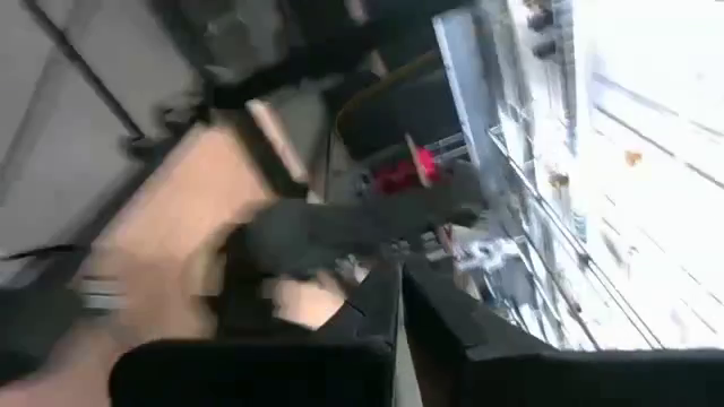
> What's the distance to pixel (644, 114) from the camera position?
Approximately 305.3 cm.
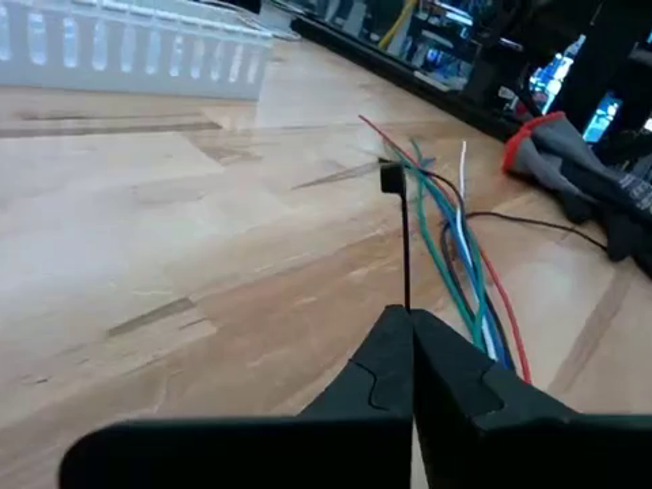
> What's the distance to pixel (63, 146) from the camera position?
Approximately 20.7 cm.
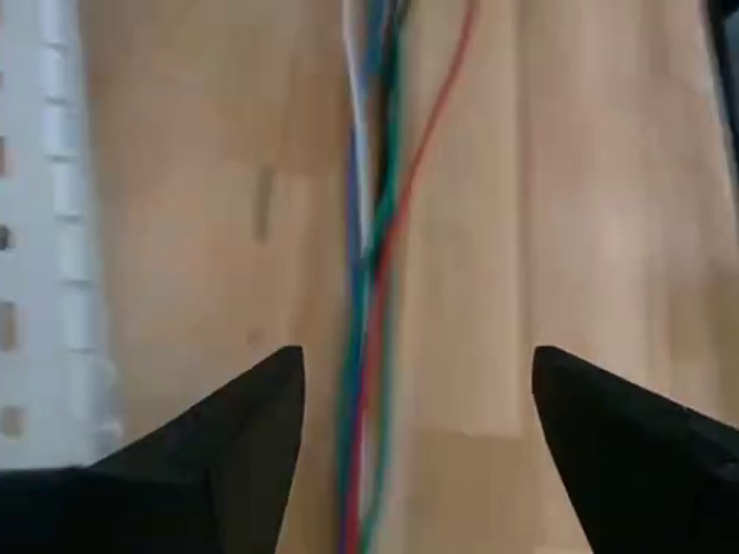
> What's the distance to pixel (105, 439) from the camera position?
Approximately 13.6 cm.
